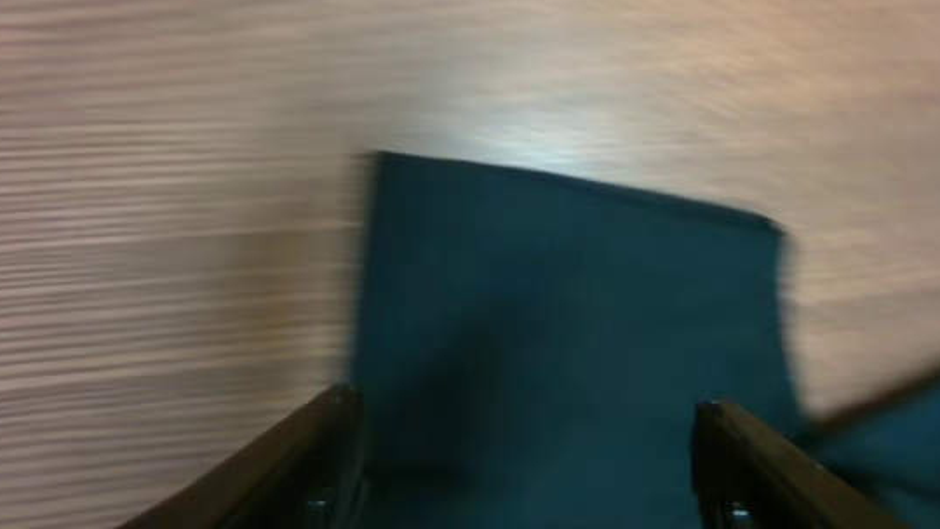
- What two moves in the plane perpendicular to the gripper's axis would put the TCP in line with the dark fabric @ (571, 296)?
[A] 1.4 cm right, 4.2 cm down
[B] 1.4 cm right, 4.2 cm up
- A
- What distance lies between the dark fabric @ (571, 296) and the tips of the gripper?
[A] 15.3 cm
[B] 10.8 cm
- B
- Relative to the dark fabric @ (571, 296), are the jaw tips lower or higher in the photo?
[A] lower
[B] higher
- A
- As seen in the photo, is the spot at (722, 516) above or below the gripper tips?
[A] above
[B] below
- B
